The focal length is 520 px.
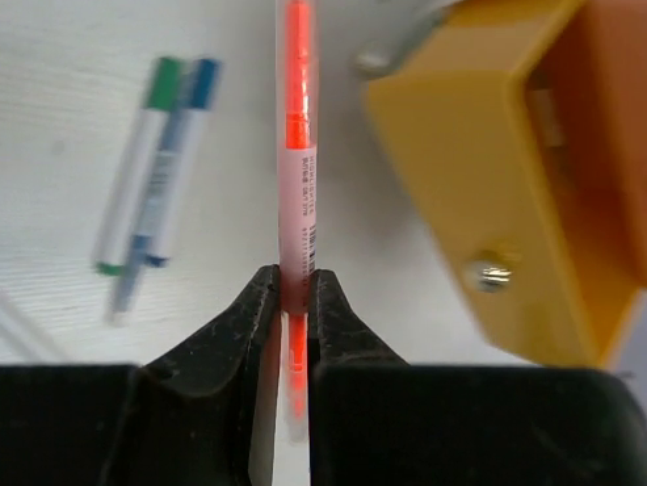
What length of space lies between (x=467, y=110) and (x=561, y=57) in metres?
0.12

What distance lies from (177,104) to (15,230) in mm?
107

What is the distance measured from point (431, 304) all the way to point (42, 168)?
14.06 inches

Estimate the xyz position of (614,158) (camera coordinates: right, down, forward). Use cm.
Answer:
(15.6, -4.5, 27.3)

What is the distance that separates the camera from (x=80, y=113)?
0.26 meters

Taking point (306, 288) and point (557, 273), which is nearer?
point (306, 288)

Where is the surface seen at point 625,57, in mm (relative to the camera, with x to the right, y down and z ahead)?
(135, -83, 226)

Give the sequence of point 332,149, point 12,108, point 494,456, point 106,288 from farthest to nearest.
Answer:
point 332,149, point 106,288, point 12,108, point 494,456

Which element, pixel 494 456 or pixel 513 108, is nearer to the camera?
pixel 494 456

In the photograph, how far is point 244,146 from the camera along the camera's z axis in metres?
0.33

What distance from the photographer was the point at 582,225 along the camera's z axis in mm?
382

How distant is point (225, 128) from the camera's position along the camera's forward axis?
315mm

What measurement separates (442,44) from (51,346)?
25.5 cm

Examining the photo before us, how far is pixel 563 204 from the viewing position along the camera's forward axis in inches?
15.14

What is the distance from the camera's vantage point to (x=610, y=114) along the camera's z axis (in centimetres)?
25.2

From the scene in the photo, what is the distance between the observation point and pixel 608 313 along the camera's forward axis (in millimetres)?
341

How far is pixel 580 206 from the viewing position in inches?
15.22
